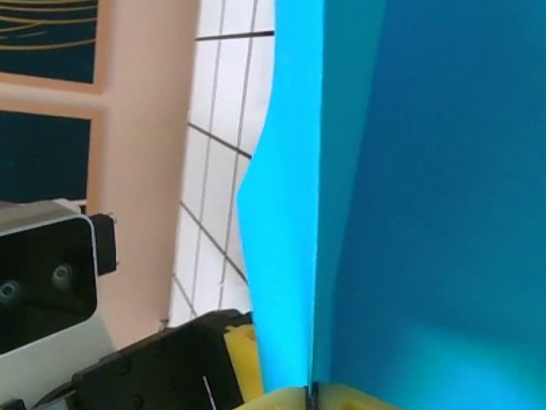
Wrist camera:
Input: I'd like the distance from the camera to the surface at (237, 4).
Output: 50.2 cm
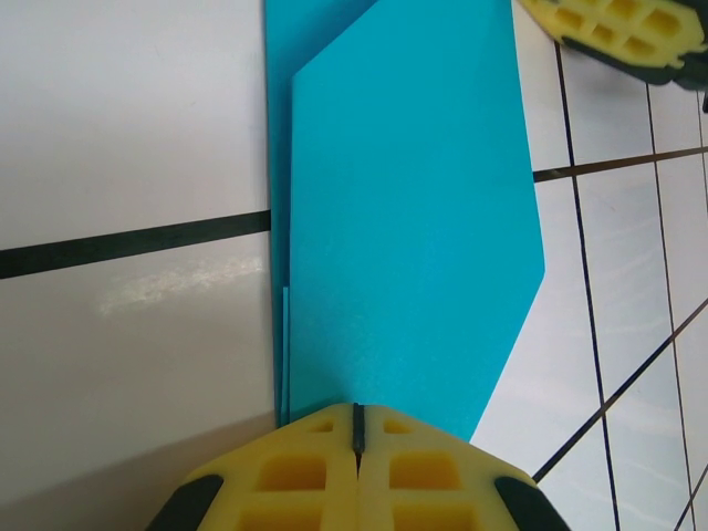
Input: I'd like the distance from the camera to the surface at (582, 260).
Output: 17.4 cm
